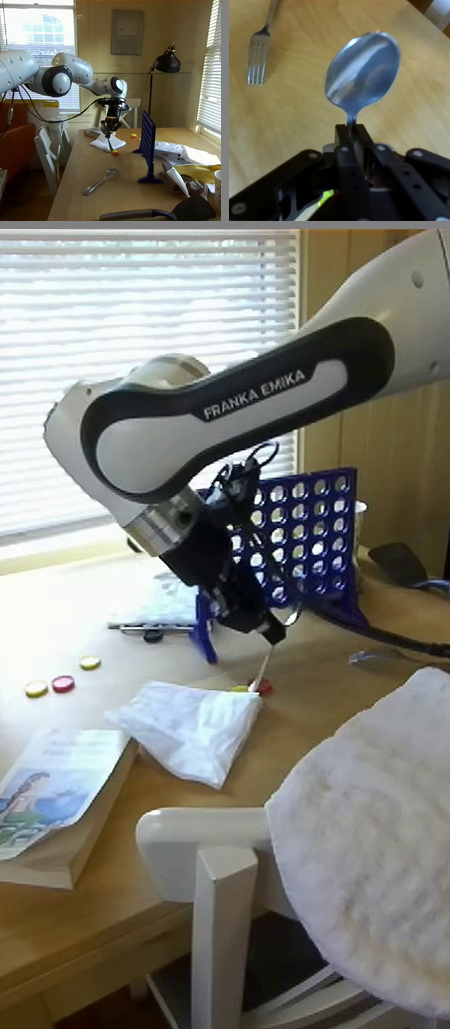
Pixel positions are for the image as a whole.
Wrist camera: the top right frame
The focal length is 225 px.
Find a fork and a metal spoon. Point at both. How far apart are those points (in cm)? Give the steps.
Fork: at (258, 55), depth: about 31.0 cm
Metal spoon: at (362, 69), depth: about 13.9 cm
Offset in the image plane: about 11.6 cm
Depth offset = 31.0 - 13.9 = 17.1 cm
Straight-line distance = sqrt(offset in the image plane^2 + depth offset^2) = sqrt(11.6^2 + 17.1^2) = 20.7 cm
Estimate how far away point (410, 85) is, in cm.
28.7
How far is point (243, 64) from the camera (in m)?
0.328
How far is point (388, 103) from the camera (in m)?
0.283
